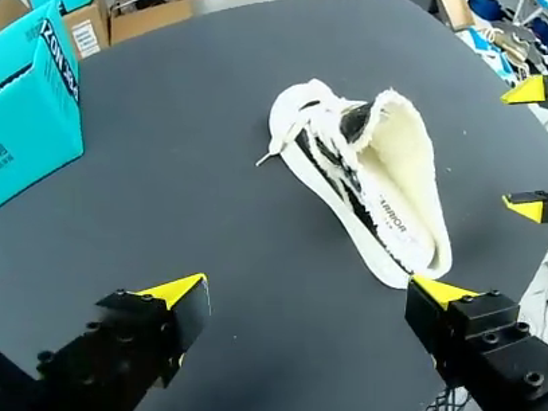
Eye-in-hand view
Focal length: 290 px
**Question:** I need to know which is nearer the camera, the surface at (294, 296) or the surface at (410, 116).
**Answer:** The surface at (410, 116).

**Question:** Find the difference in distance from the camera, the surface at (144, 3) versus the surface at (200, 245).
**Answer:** 93.7 centimeters.

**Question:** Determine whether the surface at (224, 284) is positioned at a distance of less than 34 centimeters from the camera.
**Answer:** Yes.

